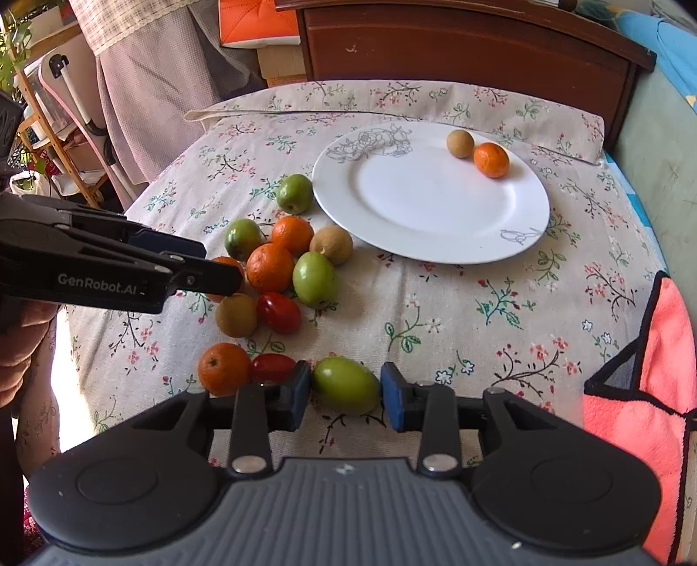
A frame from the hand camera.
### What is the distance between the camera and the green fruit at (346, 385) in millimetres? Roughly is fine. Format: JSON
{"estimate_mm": 145}

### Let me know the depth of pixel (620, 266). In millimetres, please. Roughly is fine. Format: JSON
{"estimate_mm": 203}

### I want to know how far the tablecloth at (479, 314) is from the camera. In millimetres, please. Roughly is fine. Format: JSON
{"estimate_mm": 190}

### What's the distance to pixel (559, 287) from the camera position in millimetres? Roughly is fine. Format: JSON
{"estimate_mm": 195}

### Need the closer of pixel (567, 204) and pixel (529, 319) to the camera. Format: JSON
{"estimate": "pixel (529, 319)"}

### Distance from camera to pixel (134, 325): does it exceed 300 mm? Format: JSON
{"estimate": false}

